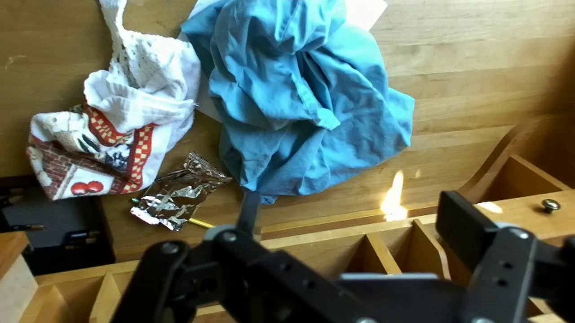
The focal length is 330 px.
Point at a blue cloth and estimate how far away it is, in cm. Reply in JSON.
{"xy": [316, 117], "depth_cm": 39.8}
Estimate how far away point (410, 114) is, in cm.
54.0
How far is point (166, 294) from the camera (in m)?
0.09
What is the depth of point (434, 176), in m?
0.66
